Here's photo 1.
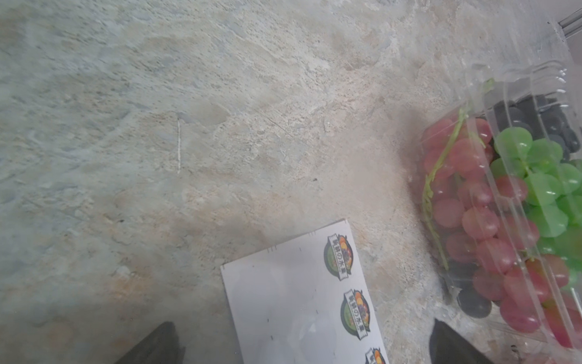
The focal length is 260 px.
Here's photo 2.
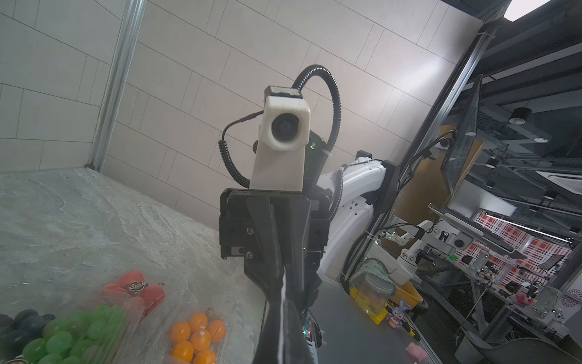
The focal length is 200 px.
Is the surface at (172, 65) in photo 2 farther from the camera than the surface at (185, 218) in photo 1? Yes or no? yes
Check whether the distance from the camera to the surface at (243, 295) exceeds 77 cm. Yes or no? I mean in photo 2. no
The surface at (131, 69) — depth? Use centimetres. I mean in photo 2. 66.2 cm
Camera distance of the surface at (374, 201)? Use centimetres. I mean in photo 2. 42.6 cm
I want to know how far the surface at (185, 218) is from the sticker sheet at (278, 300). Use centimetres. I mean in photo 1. 5.3 cm
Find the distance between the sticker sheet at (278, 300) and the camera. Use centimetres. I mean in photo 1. 11.9 cm
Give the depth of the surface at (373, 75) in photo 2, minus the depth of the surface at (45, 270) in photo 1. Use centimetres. 54.0 cm
